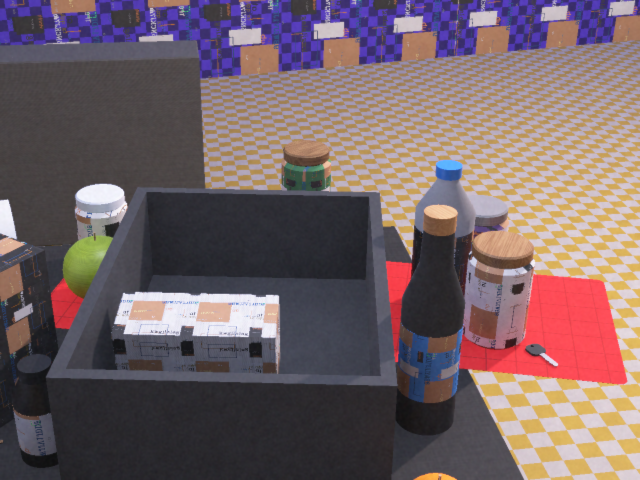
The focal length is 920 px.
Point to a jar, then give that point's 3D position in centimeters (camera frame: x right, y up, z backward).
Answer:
(498, 289), at (19.5, -5.4, -100.6)

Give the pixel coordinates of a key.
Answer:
[541,352]

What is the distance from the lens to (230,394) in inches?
31.15

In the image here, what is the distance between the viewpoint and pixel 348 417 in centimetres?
80.0

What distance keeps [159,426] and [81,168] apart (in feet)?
6.07

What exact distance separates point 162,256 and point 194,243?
0.151ft

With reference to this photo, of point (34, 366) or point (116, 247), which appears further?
point (116, 247)

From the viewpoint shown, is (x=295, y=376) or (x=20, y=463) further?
(x=20, y=463)

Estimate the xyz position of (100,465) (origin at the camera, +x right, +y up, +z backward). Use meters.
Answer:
(-0.198, -0.203, -0.830)

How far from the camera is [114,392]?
0.79 m

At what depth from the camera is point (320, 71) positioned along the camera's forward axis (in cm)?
418.1

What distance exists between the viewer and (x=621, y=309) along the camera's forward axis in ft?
7.79

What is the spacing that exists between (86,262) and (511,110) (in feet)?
9.54

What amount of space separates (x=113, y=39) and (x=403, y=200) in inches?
63.66

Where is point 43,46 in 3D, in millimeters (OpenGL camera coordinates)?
(-756, 529, -2522)

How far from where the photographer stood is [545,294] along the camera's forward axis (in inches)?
45.68

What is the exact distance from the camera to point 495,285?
1.00 metres

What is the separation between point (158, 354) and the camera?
2.999 ft

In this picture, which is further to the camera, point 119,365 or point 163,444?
point 119,365
